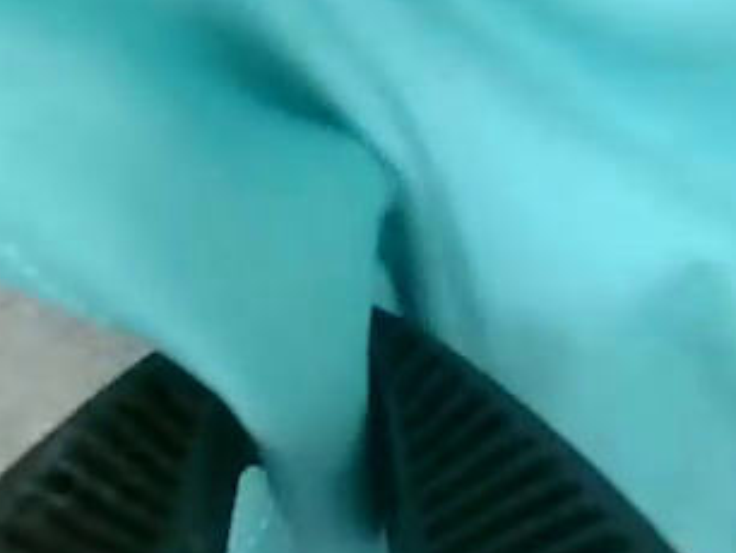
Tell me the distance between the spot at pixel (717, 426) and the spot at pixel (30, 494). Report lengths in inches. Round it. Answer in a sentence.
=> They're about 4 in apart.
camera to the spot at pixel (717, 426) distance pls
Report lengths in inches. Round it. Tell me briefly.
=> Depth: 6 in.
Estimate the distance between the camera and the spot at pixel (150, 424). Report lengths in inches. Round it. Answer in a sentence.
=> It's 4 in away.
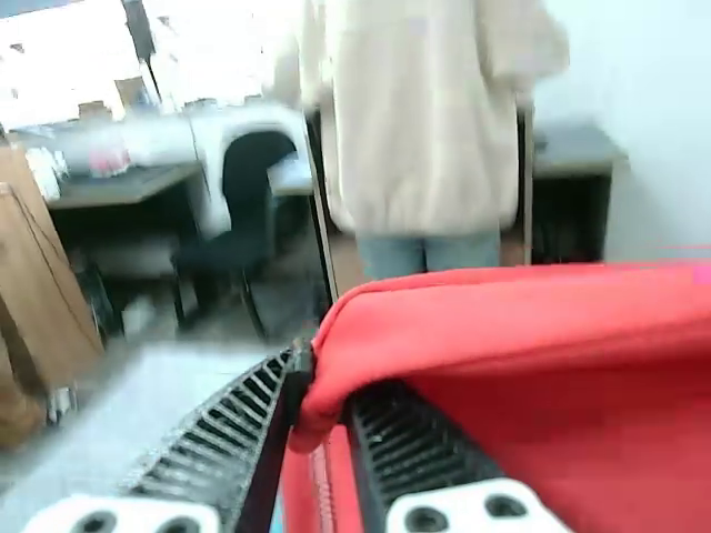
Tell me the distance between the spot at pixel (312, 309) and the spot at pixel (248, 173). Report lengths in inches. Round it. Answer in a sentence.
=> They're about 29 in apart.
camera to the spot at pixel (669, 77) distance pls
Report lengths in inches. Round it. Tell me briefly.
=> Depth: 61 in.
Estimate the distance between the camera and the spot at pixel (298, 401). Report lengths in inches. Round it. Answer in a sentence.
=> It's 5 in away.
